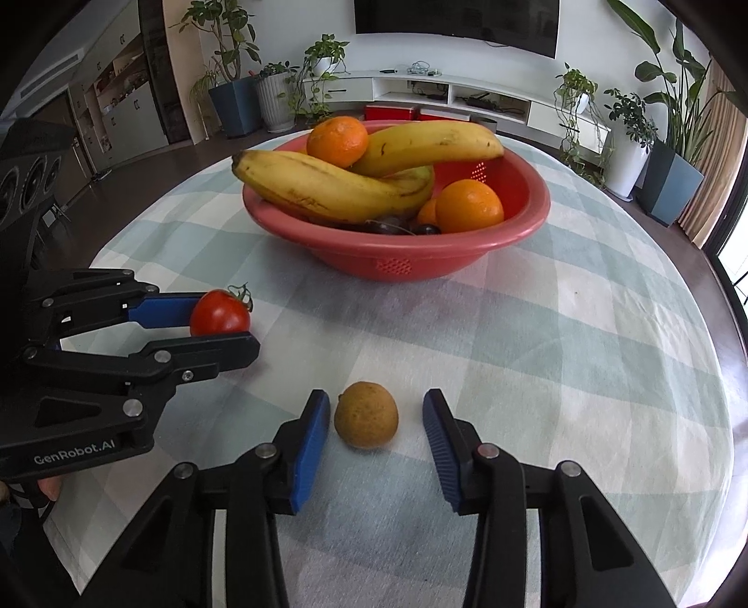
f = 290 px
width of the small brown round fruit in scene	2.5 cm
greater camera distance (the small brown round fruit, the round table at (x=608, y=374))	The round table
